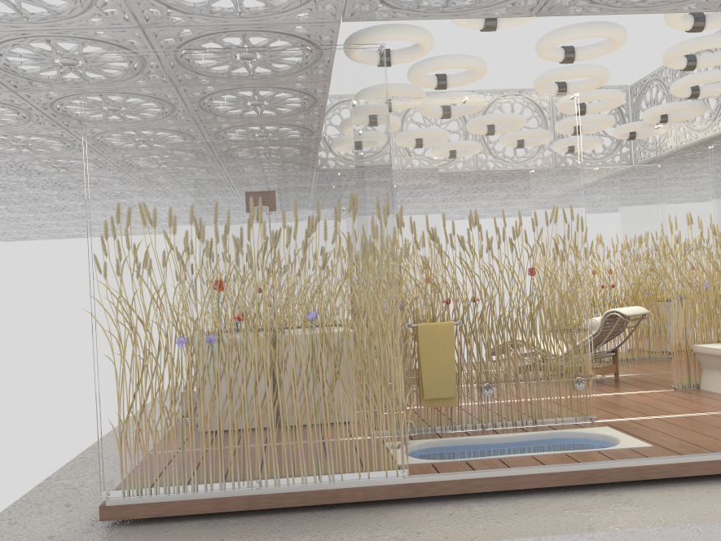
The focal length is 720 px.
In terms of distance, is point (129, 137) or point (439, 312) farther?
point (439, 312)

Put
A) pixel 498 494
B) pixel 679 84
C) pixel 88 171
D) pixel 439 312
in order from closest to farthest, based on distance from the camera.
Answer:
1. pixel 88 171
2. pixel 498 494
3. pixel 439 312
4. pixel 679 84

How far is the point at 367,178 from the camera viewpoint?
14.2 feet

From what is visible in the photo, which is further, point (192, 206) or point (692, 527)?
point (192, 206)

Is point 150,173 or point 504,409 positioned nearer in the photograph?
point 150,173

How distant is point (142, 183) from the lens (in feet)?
13.8

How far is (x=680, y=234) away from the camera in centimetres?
711

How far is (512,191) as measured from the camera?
18.7 feet

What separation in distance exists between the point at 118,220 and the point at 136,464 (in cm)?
142

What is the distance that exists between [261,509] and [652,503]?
2.28m

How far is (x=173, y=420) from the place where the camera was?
4175 mm

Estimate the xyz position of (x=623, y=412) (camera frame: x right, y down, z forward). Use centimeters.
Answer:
(220, 119, 604)

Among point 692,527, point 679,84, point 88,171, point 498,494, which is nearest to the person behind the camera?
point 692,527

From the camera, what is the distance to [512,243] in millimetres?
5674

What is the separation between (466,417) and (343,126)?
8.34ft

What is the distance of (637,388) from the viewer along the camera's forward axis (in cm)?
733

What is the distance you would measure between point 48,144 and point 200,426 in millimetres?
4420

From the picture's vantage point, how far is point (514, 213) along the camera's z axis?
18.7 feet

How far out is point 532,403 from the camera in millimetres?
5645

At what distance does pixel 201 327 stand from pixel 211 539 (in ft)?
3.86

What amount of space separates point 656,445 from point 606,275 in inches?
200

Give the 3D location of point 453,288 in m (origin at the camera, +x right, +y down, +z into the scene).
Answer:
(0.72, 0.14, 5.62)

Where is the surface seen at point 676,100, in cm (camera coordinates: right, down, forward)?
(423, -227, 980)
